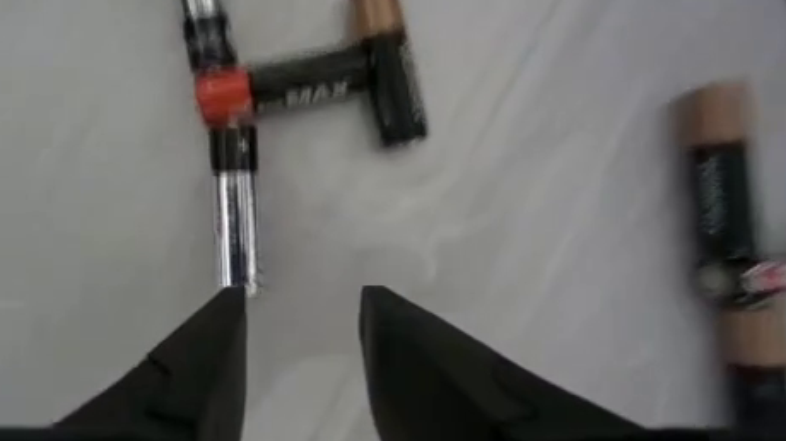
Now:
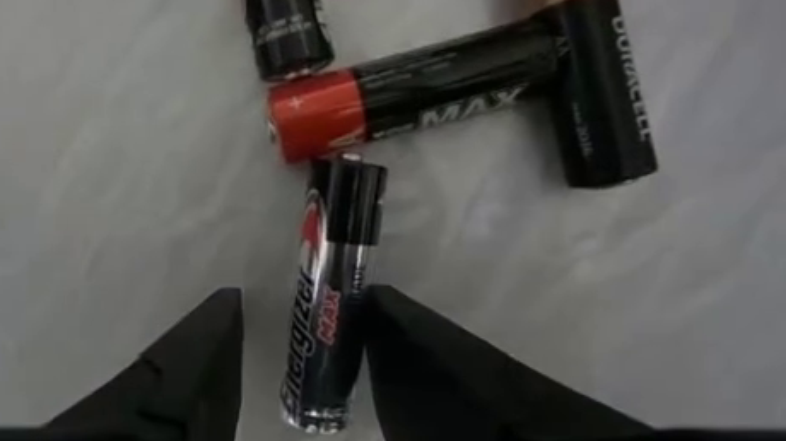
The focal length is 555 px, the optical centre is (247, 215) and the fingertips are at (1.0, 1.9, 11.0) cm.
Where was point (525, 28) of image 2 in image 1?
[353, 51]
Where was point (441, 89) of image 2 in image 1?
[299, 82]
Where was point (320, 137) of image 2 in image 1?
[224, 107]
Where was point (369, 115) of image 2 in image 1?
[254, 94]
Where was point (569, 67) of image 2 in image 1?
[377, 74]
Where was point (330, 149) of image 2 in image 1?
[233, 117]
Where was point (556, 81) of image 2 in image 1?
[370, 81]
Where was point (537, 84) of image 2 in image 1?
[357, 81]
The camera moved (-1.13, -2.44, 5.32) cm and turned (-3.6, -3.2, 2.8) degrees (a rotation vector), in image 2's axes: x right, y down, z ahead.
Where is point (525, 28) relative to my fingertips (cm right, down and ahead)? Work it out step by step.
Match in image 1: (353, 51)
Lens distortion: small
With the camera's turn undone = (353, 51) rotated by (3.6, 3.2, -2.8) degrees = (379, 4)
Shift in x = 379 − 525 = -146 px
Pixels from centre = 379 − 247 = 132 px
Depth = (focal length × move right − pixels from centre × move ahead) ÷ shift = (555 × (-1.13) − 132 × 5.32) ÷ (-146) = (-627.15 − 702.24) ÷ (-146) = -1329.39 ÷ (-146) = 9.1 cm
Right of the camera = (x − centre x) × depth ÷ focal length = (525 − 247) × 9.1 ÷ 555 = 4.6 cm
Down from the camera = (y − centre y) × depth ÷ focal length = (28 − 215) × 9.1 ÷ 555 = -3.1 cm
From the fingertips = (right, down, depth) − fingertips = (4.6, -3.1, 9.1) − (1.0, 1.9, 11.0) = (3.6, -5.0, -1.9) cm
If I closed now, would that point be between the fingertips? no
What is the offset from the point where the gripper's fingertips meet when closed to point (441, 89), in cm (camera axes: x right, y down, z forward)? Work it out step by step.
Match in image 1: (299, 82)
Lens distortion: small
With the camera's turn undone = (299, 82) rotated by (3.6, 3.2, -2.8) degrees = (324, 40)
Shift in x = 324 − 441 = -117 px
Pixels from centre = 324 − 247 = 77 px
Depth = (focal length × move right − pixels from centre × move ahead) ÷ shift = (555 × (-1.13) − 77 × 5.32) ÷ (-117) = (-627.15 − 409.64) ÷ (-117) = -1036.79 ÷ (-117) = 8.9 cm
Right of the camera = (x − centre x) × depth ÷ focal length = (441 − 247) × 8.9 ÷ 555 = 3.1 cm
Down from the camera = (y − centre y) × depth ÷ focal length = (89 − 215) × 8.9 ÷ 555 = -2.0 cm
From the fingertips = (right, down, depth) − fingertips = (3.1, -2.0, 8.9) − (1.0, 1.9, 11.0) = (2.1, -3.9, -2.1) cm
If I closed now, would that point be between the fingertips? no
